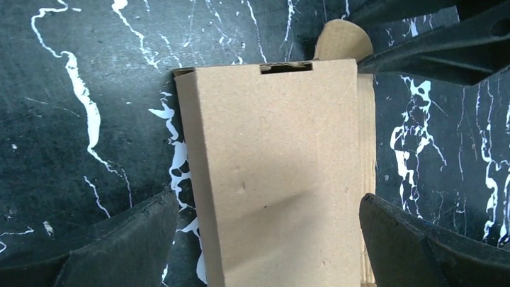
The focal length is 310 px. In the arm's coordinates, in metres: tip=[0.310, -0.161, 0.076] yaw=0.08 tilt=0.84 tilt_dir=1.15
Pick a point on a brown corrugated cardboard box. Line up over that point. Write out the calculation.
Brown corrugated cardboard box: at (270, 119)
Where the gripper would land: (261, 194)
Offset right in the image ≈ 0.004 m
Offset up in the image ≈ 0.038 m
Image right, in the arm's axes = (cos(yaw), sin(yaw)) = (cos(0.08), sin(0.08)) = (0.997, 0.080)
Image up, in the arm's axes = (-sin(yaw), cos(yaw)) = (-0.080, 0.997)
Move = offset right × image right + offset up × image up = 0.004 × (0.997, 0.080) + 0.038 × (-0.080, 0.997) = (0.001, 0.038) m
Goal = tip + move = (0.310, -0.161) + (0.001, 0.038) = (0.311, -0.123) m
Distance to move = √(0.001² + 0.038²) = 0.038 m
Lined up already (within 0.02 m)? 0.038 ≥ 0.02, so no
